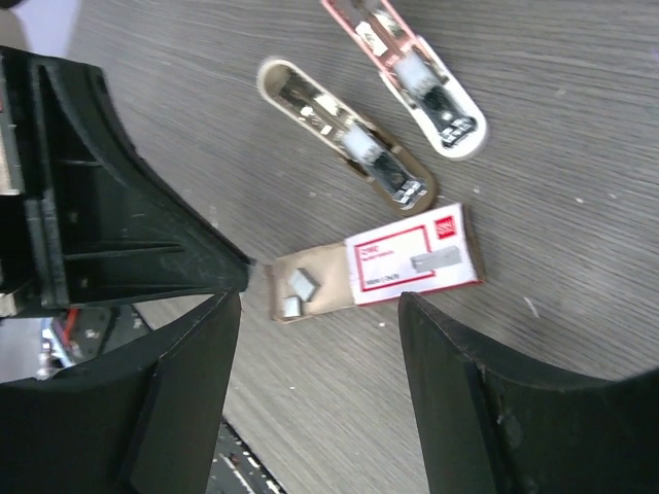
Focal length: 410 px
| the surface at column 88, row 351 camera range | 409 millimeters. |
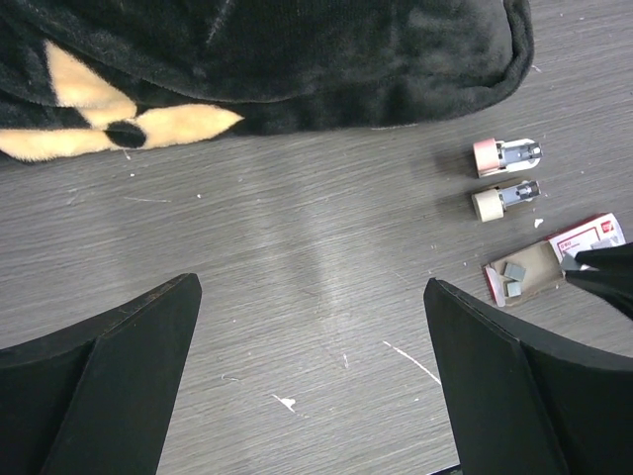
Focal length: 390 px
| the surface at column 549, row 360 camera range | 72 millimeters. |
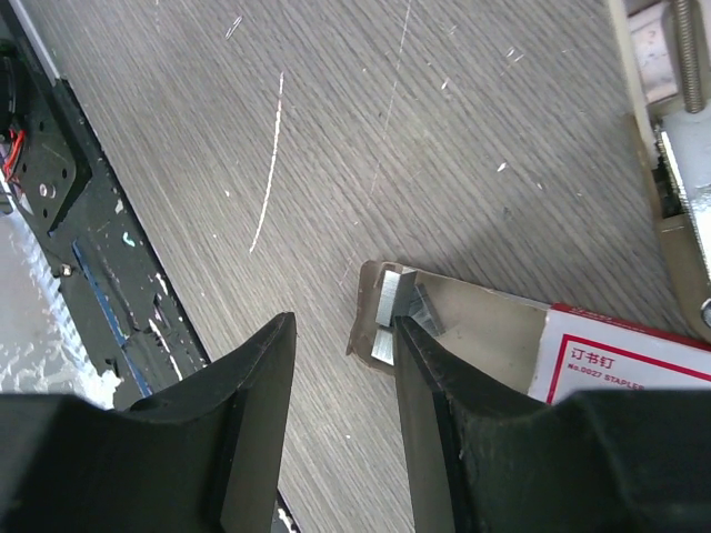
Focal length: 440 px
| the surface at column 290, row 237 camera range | 192 millimeters. |
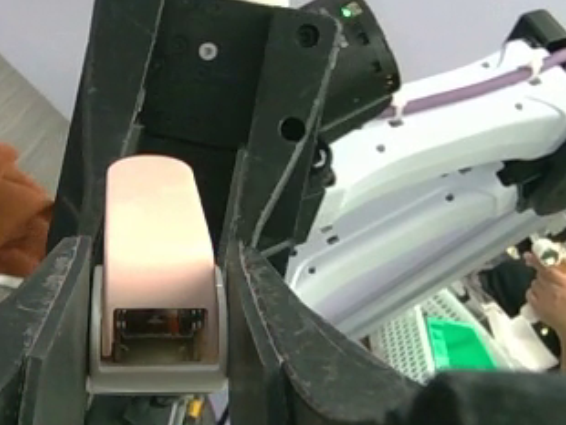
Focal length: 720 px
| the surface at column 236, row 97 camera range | 241 millimeters. |
